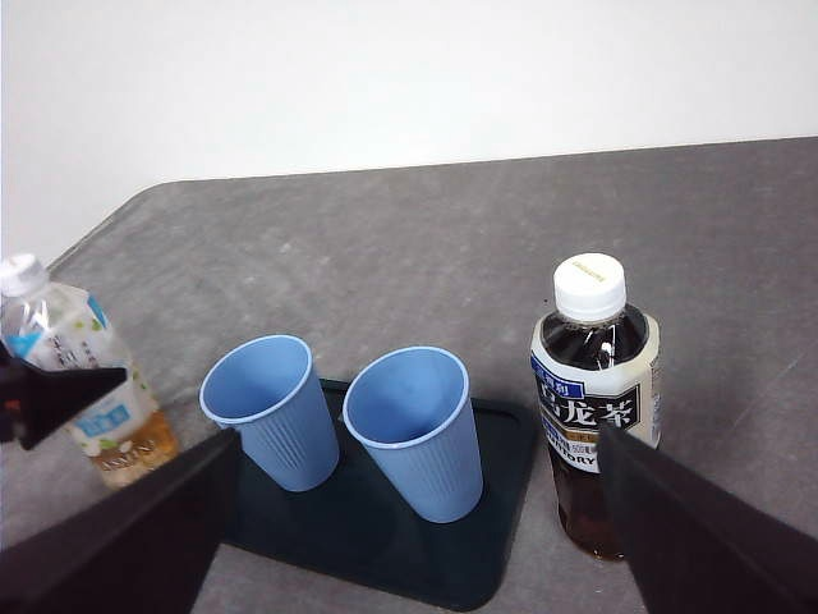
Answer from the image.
Distance to the camera of the tray at column 350, row 530, compared with the white cap at column 589, row 282: farther.
The depth of the tray at column 350, row 530 relative to the bottle at column 594, row 351, from the camera's perspective: farther.
For the white cap at column 589, row 282 to get to the tray at column 350, row 530, it must be dragged across the image to the left.
